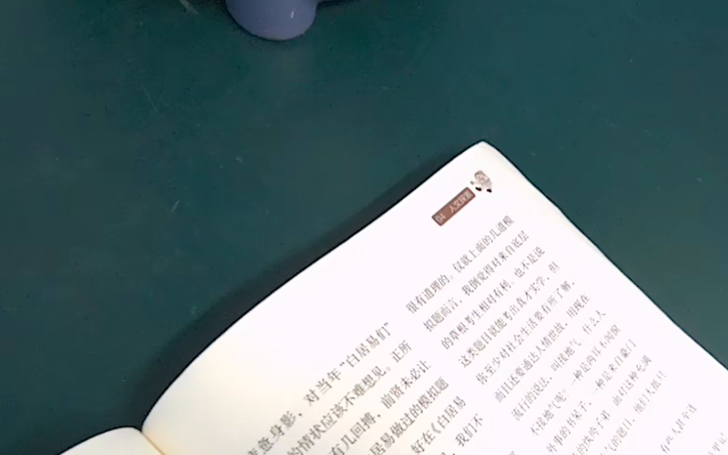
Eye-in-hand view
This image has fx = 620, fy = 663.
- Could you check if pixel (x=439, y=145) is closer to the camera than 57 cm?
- yes
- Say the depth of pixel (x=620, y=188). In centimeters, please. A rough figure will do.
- 26 cm
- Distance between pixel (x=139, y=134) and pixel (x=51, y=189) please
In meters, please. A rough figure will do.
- 0.03 m
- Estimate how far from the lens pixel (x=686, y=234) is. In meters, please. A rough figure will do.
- 0.26 m
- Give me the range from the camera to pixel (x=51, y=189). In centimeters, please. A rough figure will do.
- 24 cm
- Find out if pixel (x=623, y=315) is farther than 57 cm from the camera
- no
